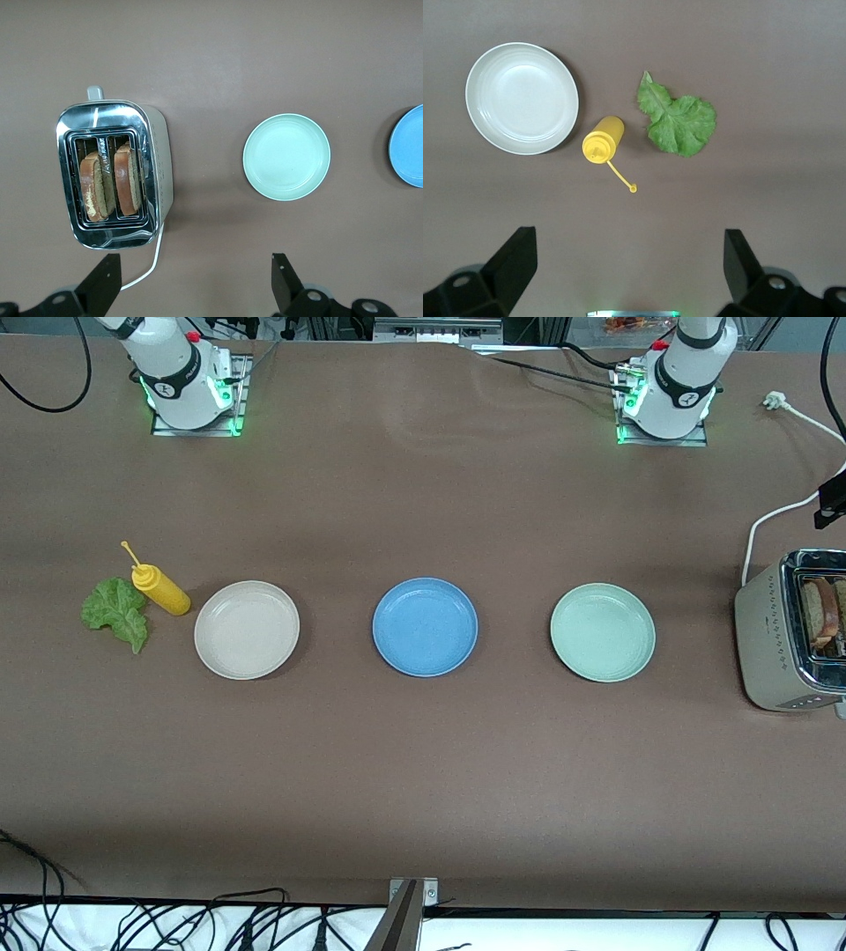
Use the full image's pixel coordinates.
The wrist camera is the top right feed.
Query: Could you tell me whether the beige plate at (x=521, y=98) would fit into a gap 8.2 centimeters wide?
Result: No
Query: Could you work out the distance between the yellow squeeze bottle at (x=602, y=142) and the ruffled green lettuce leaf at (x=678, y=121), in cm? Number only.
Result: 17.6
